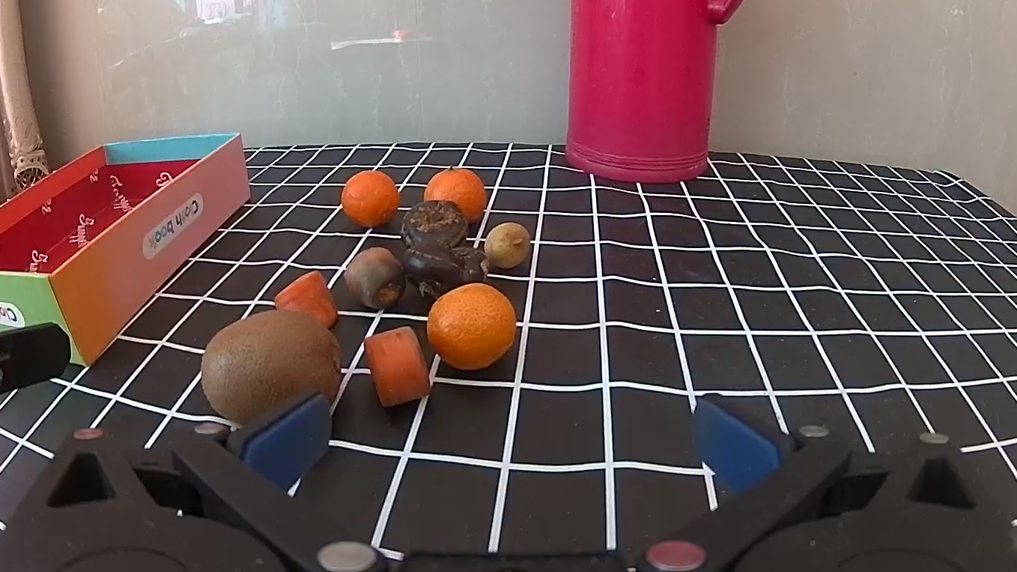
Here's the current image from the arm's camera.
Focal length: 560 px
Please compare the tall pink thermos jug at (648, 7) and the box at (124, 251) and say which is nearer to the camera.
The box

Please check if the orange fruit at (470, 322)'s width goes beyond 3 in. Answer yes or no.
No

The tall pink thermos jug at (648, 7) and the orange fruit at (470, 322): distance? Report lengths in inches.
Roughly 12.1 in

